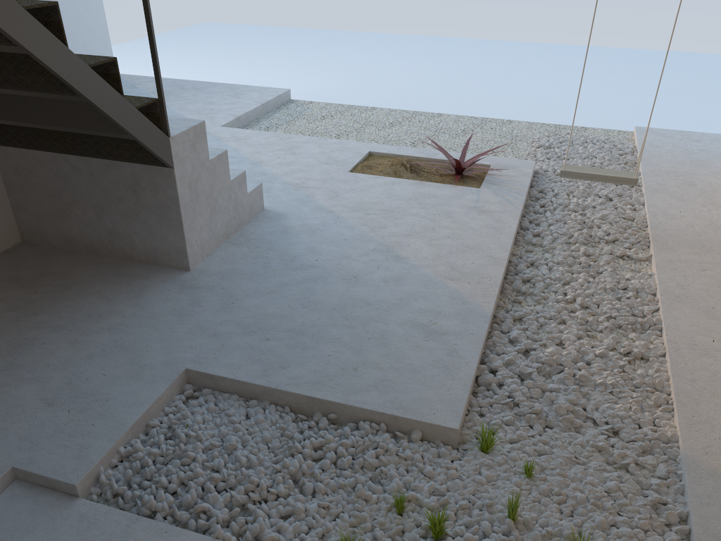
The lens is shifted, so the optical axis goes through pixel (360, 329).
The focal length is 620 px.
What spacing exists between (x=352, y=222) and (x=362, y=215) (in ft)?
0.44

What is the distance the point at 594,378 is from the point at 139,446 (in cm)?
193

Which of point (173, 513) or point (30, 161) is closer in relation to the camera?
point (173, 513)

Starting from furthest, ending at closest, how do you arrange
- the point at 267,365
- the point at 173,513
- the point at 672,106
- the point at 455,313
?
the point at 672,106 > the point at 455,313 > the point at 267,365 > the point at 173,513

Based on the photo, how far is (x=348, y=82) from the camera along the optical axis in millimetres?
10830

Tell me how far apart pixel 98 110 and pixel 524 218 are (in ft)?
9.18

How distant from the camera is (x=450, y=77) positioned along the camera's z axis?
11.3 metres

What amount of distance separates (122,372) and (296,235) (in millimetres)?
1525

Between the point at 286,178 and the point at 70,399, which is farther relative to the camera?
the point at 286,178

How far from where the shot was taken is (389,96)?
10.0m

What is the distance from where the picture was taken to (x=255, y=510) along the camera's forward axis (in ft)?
6.92

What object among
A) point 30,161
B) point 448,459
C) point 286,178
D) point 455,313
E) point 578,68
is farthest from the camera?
point 578,68

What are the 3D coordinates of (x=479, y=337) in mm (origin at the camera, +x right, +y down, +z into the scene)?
(559, 40, 2912)

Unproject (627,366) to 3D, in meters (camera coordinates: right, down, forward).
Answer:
(1.23, 0.17, 2.87)

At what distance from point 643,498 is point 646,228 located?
99.1 inches

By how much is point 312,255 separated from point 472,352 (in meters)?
1.23

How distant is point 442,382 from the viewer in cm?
263

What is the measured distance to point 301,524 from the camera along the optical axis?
211 cm

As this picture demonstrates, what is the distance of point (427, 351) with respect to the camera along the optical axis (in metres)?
2.81

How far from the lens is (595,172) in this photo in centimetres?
386

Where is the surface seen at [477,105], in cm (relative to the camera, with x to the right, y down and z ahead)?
(180, -345, 958)

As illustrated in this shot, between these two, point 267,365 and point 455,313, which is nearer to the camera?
point 267,365

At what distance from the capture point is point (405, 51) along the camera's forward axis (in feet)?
43.8
